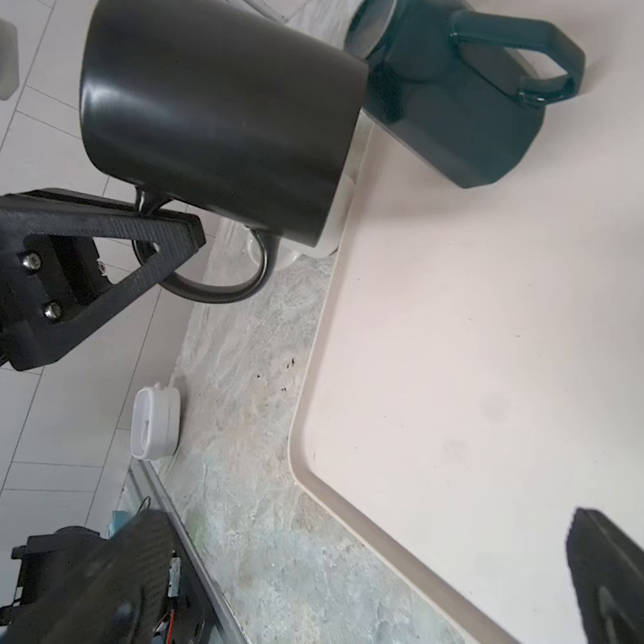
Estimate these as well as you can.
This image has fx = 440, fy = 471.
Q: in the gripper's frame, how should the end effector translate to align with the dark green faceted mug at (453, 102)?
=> Right by 46 millimetres, then up by 61 millimetres.
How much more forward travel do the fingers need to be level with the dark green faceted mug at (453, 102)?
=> About 201 millimetres.
